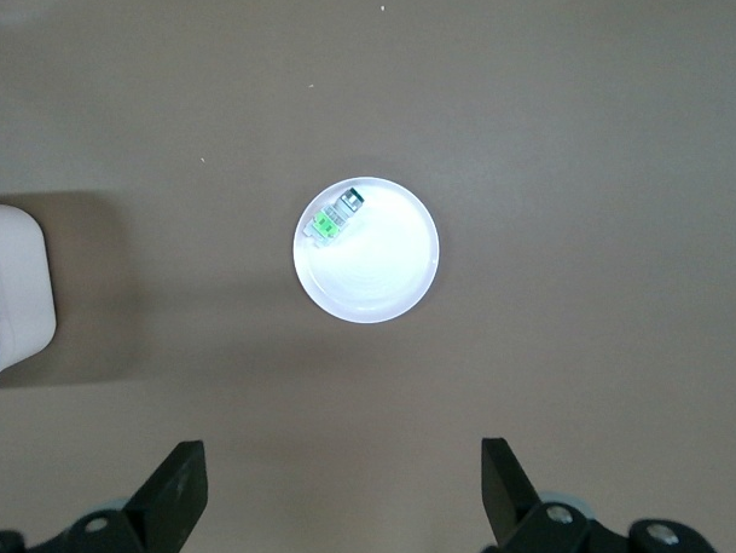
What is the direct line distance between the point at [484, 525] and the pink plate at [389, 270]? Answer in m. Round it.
It's about 0.38 m.
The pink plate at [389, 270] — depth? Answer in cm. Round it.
It's roughly 61 cm from the lens.
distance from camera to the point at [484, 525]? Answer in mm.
About 646 mm.
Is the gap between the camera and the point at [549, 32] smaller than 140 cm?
yes
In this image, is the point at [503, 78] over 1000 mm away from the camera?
no
